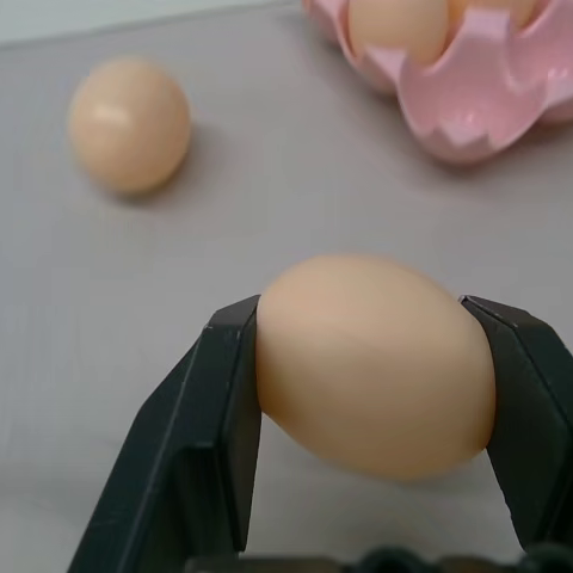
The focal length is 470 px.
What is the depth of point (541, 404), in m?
0.067
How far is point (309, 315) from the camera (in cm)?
8.1
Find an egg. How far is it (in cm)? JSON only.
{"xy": [375, 364], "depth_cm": 7.6}
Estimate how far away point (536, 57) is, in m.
0.185
